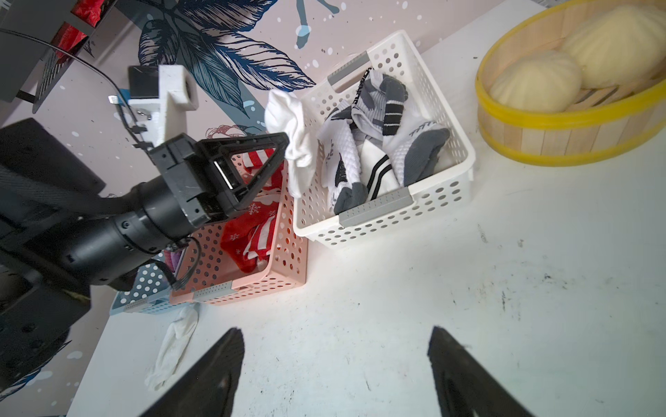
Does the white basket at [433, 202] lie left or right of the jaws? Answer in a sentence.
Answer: The white basket at [433, 202] is positioned to the gripper's right.
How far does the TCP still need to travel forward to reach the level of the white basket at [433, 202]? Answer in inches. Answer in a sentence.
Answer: To be level with the white basket at [433, 202], the gripper must still advance 6.8 in.
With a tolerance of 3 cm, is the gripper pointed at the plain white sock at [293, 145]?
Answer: nope
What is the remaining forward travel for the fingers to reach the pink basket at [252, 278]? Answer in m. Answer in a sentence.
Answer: The along-axis distance from the fingertips to the pink basket at [252, 278] works out to 0.154 m.
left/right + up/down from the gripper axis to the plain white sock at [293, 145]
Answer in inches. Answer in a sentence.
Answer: The alignment correction needed for the plain white sock at [293, 145] in gripper coordinates is 1.7 in to the left and 1.3 in up.
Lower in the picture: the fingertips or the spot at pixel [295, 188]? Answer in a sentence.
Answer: The fingertips are lower in the picture.
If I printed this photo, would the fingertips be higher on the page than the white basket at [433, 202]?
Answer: Nope.
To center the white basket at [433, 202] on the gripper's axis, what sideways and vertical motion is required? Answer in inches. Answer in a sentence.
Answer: The in-plane displacement from the gripper axis to the white basket at [433, 202] amounts to 4.3 in to the right and 1.0 in down.
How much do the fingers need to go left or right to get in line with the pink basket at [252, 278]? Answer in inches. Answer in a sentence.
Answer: Lining my fingers up with the pink basket at [252, 278] takes a sideways move of 4.0 in to the left.
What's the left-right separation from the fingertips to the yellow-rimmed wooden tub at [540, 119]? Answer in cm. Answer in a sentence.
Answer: Measured sideways from the fingers, the position of the yellow-rimmed wooden tub at [540, 119] is 18.8 cm to the right.
